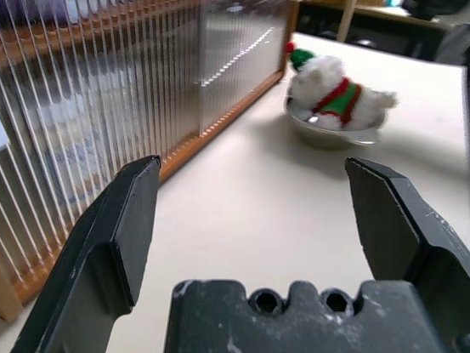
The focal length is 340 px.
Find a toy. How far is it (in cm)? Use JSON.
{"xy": [329, 102], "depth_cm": 39.3}
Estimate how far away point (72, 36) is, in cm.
19.8
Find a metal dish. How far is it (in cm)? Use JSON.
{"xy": [319, 137], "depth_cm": 38.0}
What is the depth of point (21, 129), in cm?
18.9
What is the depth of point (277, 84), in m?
0.54
